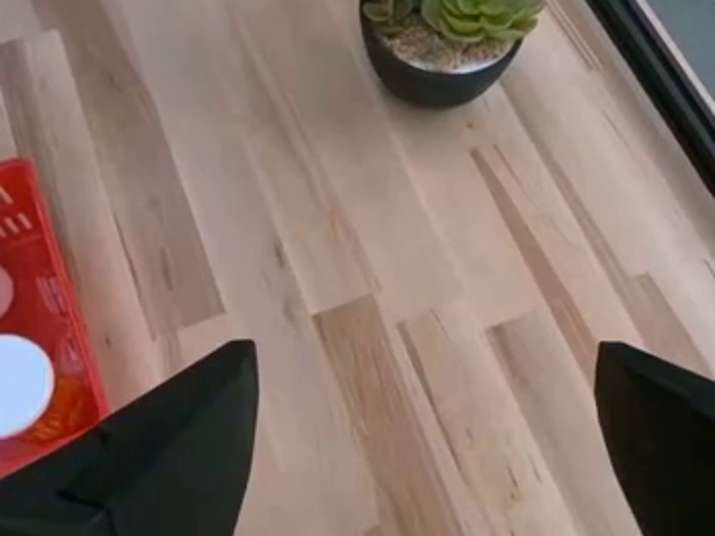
(1) Point column 7, row 346 further away than point column 42, row 161?
Solution: nope
(2) Point column 586, row 329 further away than point column 703, row 27?
Solution: nope
(3) Give me the range from the camera to point column 496, row 341. Report lengths in m. Digits only.
Solution: 0.387
(4) Where along the depth axis is point column 187, row 237, counting from the camera (m)? Digits only.
Solution: 0.399
(5) What depth would a depth sensor at the camera report for point column 475, row 259 (m)? Digits only.
Solution: 0.404
(6) Distance from point column 7, row 346 to point column 475, row 259 (m)? Digits only.
Solution: 0.254
(7) Could you tell me how far apart point column 703, row 27 and point column 187, row 237 really are (m)? Digits only.
Solution: 1.649
(8) What is the direct line distance between point column 496, row 341 and point column 586, row 329 (m)? Digits only.
Solution: 0.056
